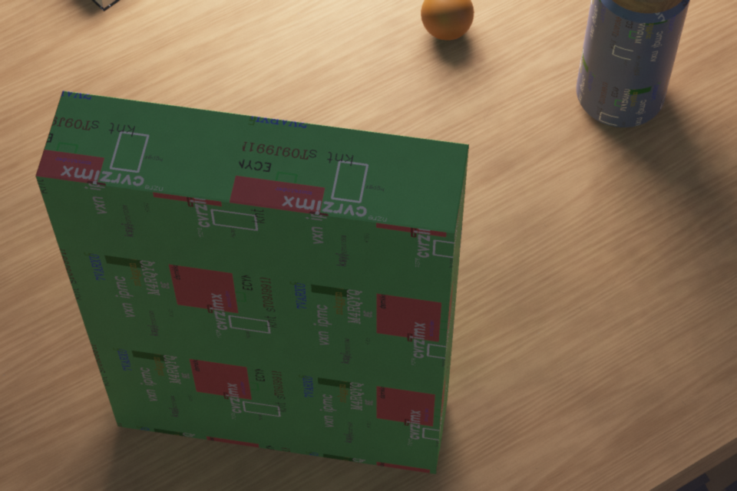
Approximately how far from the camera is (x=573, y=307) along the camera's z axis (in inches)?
44.13

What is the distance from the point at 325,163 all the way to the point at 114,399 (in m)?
0.29

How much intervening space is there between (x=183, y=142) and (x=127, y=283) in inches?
4.37

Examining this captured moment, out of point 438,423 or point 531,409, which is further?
point 531,409

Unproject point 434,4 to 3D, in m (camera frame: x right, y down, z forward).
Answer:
(0.049, -0.177, 1.208)

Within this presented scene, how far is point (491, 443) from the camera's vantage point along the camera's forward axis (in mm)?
1070

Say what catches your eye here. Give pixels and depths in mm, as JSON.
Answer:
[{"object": "ball", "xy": [447, 18], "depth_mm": 1206}]

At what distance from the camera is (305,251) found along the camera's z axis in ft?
2.75

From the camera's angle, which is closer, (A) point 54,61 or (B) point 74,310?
(B) point 74,310

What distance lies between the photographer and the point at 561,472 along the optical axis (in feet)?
3.48

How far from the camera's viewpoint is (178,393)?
1.01 metres

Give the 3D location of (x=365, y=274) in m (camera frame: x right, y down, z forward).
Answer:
(-0.001, 0.015, 0.848)

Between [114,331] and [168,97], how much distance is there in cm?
30.2

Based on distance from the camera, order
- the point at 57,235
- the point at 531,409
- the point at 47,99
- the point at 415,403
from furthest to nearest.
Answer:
the point at 47,99 > the point at 531,409 > the point at 415,403 > the point at 57,235

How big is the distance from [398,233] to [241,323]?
0.488 feet

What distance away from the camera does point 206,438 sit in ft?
3.51

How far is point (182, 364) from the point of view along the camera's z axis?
97.8 cm

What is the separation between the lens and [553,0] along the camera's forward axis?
4.121 ft
